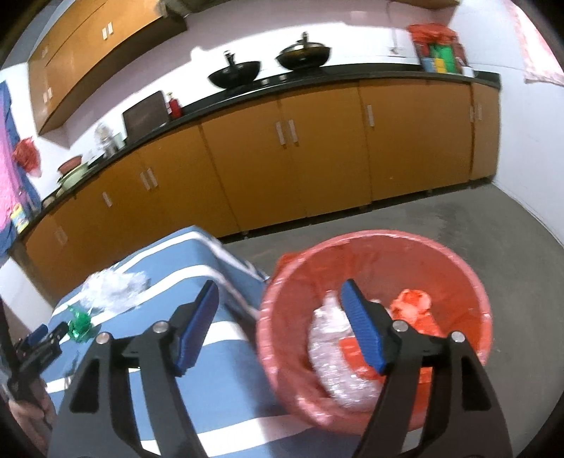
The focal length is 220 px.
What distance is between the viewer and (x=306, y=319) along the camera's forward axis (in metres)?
0.302

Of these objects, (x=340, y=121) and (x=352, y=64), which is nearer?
(x=340, y=121)

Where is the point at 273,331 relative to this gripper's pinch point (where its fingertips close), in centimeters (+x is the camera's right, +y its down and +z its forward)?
(-0.9, 7.7, 9.4)

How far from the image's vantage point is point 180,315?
8.0 centimetres

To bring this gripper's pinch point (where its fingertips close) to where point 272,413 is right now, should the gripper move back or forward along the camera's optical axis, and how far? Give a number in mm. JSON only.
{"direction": "forward", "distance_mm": 23}

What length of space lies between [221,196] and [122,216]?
71.6cm

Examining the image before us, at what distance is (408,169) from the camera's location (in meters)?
1.003

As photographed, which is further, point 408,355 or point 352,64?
point 352,64

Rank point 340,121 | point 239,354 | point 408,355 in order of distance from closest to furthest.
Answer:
point 408,355
point 239,354
point 340,121

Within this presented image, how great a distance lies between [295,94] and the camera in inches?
31.91

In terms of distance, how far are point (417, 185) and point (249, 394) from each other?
4.228 feet

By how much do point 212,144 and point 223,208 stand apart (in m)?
0.351

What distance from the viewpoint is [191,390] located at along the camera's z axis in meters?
0.168

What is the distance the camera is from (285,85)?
2.558ft

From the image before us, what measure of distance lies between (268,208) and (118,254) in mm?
1220

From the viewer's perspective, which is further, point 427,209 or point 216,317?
point 427,209

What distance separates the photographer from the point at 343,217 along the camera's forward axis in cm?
118.8

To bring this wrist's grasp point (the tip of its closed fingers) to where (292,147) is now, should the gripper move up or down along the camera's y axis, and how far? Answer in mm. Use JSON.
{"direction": "up", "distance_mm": 417}

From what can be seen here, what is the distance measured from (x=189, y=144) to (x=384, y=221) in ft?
3.500

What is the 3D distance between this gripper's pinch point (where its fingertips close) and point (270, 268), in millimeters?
912

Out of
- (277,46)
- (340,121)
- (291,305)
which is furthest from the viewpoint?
(277,46)

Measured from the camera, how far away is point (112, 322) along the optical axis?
0.269 meters

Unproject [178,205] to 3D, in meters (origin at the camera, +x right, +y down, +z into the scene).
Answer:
(-0.567, -0.132, 1.101)

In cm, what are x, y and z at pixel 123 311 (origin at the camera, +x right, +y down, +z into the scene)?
(-27.5, 14.4, 28.7)

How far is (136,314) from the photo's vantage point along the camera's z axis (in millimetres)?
276

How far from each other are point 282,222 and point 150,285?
3.300ft

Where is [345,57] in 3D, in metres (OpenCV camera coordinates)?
(0.444, -1.185, 1.091)
